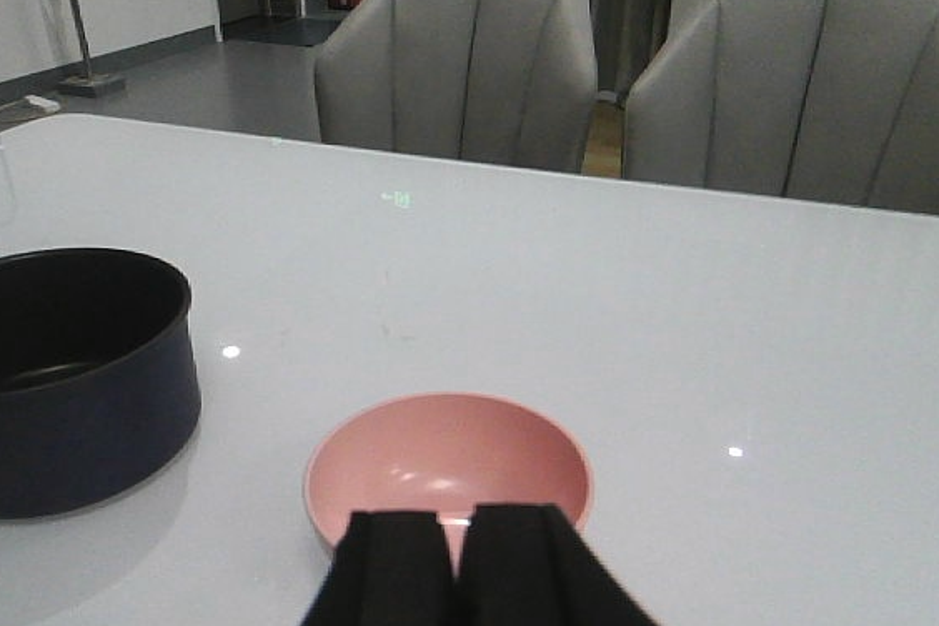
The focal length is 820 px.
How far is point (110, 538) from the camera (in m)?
0.427
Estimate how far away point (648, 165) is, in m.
1.214
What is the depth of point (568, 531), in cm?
10.4
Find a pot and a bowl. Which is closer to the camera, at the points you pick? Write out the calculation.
Pot: pixel (54, 393), depth ≈ 39.7 cm
Bowl: pixel (435, 452), depth ≈ 43.8 cm
Comparison: 39.7 < 43.8
Closer: pot
